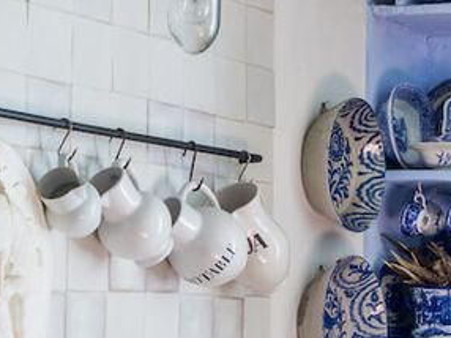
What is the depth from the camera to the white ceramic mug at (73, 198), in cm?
250.6
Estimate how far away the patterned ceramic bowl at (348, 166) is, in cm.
333.8
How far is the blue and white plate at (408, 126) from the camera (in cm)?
367.2
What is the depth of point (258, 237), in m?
3.023
